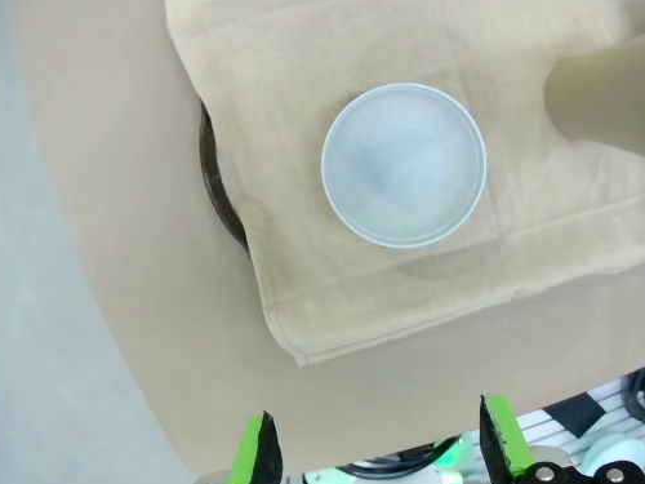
### How far is the white bowl at pixel (x=404, y=164) from me, looking through this camera (centimeters)? Format: JSON
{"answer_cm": 34.1}

### How far is the spot at pixel (x=325, y=137) from me, looking through this camera (centimeters)? Format: JSON
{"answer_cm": 33.3}

### How far is the spot at pixel (x=448, y=128) from me, looking through this camera (centimeters)? Format: JSON
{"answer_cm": 33.3}

### How far is the spot at pixel (x=397, y=20) from me, looking through this camera (centimeters)? Format: JSON
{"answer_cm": 33.3}

### How far is the spot at pixel (x=488, y=30) from me, looking through this camera (centimeters)? Format: JSON
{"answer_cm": 33.8}

### How far is the spot at pixel (x=319, y=16) from me, looking through this camera (centimeters)? Format: JSON
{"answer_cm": 32.8}

